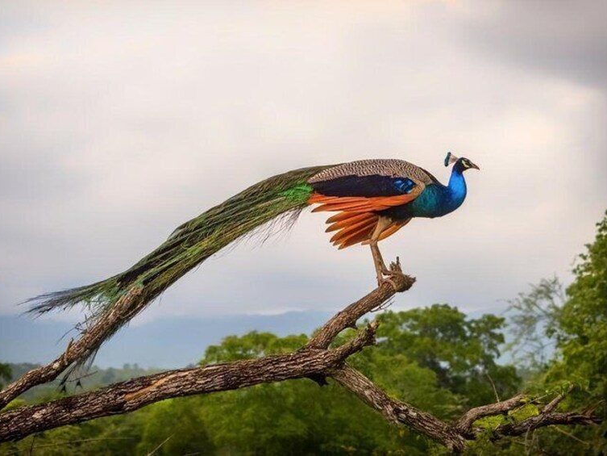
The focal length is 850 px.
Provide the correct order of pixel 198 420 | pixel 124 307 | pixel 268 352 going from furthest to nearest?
pixel 198 420
pixel 268 352
pixel 124 307

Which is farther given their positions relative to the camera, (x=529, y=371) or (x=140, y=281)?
(x=529, y=371)

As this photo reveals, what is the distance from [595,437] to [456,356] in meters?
17.3

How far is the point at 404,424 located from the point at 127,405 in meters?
3.35

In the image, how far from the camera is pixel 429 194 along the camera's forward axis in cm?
1064

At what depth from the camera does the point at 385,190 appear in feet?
34.5

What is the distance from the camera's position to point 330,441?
28416 mm

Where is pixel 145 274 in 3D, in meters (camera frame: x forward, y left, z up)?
(9.98, 1.86, -0.54)

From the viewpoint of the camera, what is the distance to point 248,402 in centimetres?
2855

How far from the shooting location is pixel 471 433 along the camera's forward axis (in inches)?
415

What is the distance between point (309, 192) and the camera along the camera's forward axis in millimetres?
10532

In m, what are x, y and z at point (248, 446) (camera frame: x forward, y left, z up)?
(28.73, 1.85, -7.39)

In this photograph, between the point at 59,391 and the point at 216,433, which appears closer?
the point at 59,391

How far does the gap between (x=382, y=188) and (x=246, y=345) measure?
64.5ft

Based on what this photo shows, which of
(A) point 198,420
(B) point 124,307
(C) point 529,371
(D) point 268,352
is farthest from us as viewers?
(C) point 529,371

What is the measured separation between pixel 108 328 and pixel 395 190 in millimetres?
3841

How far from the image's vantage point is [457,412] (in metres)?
28.6

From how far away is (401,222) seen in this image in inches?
433

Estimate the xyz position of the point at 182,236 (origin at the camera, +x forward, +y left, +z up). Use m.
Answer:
(10.31, 1.47, -0.11)

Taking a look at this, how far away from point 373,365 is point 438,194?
17.3m

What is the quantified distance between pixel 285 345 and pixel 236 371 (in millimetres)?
18617

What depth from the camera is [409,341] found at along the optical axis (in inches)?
1446

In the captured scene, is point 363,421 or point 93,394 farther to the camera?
point 363,421
